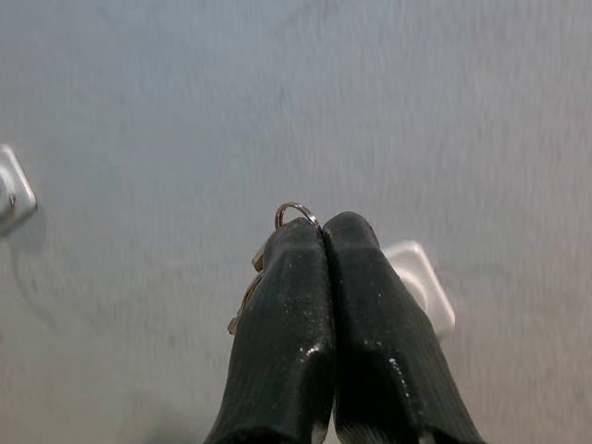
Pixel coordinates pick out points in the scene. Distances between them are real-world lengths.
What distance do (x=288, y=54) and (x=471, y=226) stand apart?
10.8cm

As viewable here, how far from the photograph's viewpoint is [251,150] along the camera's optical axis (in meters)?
0.178

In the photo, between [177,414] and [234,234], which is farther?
[177,414]

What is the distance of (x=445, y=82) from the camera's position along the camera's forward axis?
147 millimetres

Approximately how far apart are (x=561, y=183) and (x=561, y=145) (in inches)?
0.55

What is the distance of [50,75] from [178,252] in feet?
0.399

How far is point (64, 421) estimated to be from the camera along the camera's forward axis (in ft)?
0.763

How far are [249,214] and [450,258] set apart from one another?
0.306ft

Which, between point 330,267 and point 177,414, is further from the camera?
point 177,414

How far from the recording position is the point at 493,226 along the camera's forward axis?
147 mm

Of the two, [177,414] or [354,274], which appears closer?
[354,274]

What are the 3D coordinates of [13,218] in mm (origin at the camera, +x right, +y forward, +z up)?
(-168, 221, 0)

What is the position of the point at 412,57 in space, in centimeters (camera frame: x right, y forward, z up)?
(4.7, 15.0, 6.5)

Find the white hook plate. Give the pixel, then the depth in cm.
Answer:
(425, 282), 15.5 cm

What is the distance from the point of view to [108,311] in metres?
0.221

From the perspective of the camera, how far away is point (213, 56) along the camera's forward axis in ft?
0.582

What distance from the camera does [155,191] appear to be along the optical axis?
0.199 metres

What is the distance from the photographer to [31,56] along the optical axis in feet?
0.675
